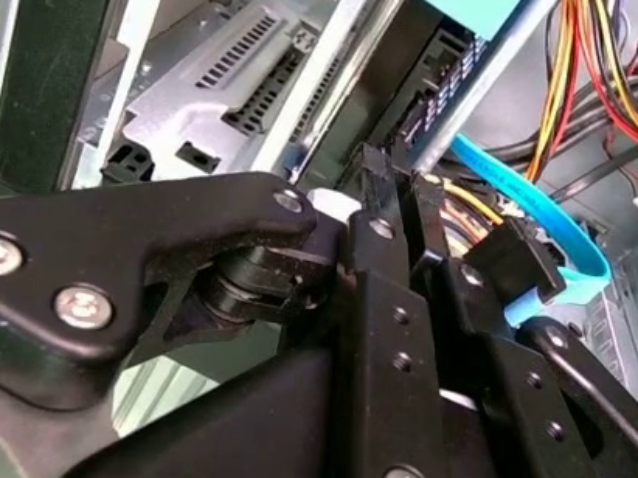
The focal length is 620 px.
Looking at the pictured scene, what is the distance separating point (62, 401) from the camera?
2.74 inches

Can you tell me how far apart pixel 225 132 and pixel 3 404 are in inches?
5.55

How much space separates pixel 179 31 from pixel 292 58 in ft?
0.160

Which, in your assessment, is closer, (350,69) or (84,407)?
(84,407)

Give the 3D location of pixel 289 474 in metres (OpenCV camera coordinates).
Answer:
(-0.003, 0.026, 0.069)

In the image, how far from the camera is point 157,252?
0.284 feet

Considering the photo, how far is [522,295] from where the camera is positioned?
12.5cm

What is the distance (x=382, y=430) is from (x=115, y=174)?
11.8 centimetres

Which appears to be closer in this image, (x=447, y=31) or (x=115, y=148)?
(x=447, y=31)

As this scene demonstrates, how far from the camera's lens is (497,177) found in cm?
20.7

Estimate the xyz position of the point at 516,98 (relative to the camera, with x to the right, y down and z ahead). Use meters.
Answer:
(0.095, -0.068, 0.292)

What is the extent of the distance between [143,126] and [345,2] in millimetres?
71

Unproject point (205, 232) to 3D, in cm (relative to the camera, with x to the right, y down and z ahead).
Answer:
(-1.7, -0.1, 9.6)

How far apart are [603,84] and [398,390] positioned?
18.0 centimetres

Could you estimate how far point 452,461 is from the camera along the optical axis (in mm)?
82

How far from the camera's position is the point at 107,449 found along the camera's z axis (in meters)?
0.064

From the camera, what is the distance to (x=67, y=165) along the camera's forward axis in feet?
0.540

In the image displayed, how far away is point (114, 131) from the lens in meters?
0.160

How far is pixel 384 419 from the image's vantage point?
73 mm

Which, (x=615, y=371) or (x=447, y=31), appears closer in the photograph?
(x=447, y=31)

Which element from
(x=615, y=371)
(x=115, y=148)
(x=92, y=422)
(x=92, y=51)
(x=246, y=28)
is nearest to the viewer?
(x=92, y=422)

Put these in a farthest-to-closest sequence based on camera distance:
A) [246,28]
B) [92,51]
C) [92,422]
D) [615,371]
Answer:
1. [246,28]
2. [615,371]
3. [92,51]
4. [92,422]

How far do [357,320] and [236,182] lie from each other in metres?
0.038
